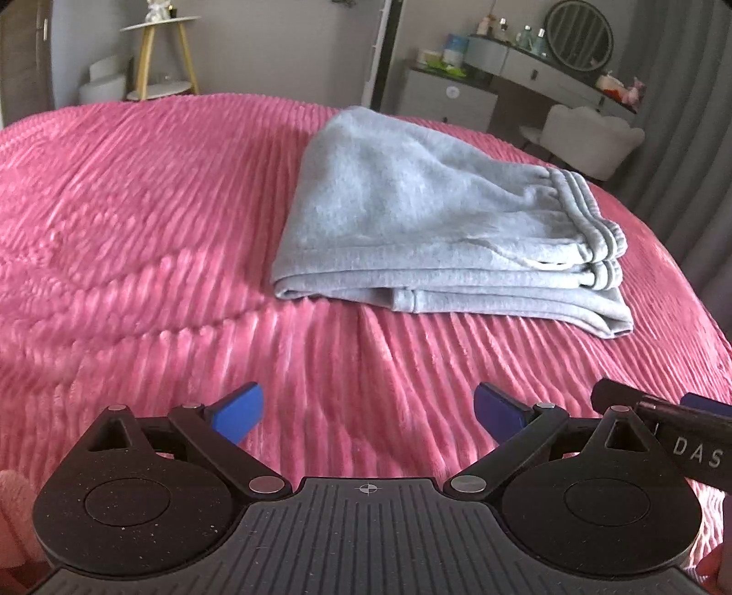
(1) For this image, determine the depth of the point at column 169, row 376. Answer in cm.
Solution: Roughly 18.1 centimeters from the viewpoint.
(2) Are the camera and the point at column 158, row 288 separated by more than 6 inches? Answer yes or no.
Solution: Yes
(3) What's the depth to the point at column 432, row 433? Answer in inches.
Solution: About 7.5 inches from the camera.
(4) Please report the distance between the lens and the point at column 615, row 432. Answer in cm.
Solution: It's about 7.4 centimeters away.
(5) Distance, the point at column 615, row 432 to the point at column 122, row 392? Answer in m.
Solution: Around 0.240 meters.
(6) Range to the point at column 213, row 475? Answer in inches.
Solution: Somewhere near 2.3 inches.
